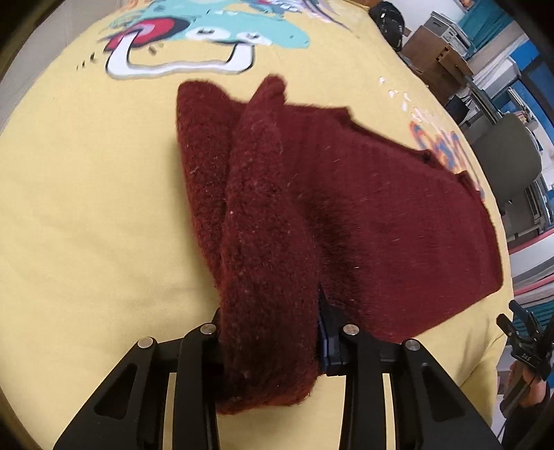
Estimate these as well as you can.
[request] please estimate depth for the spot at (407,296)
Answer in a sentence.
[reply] It's roughly 163 millimeters from the lens.
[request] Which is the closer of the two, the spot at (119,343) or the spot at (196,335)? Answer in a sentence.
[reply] That's the spot at (196,335).
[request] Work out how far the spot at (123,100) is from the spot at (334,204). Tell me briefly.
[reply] About 264 millimeters.
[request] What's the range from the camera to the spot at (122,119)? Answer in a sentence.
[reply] That's 158 millimeters.
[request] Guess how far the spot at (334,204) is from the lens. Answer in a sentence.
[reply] I'd say 164 millimeters.
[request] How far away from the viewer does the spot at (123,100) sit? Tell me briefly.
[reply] Estimated at 165 millimeters.
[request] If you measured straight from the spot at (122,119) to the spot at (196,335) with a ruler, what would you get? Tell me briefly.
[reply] Around 228 millimeters.
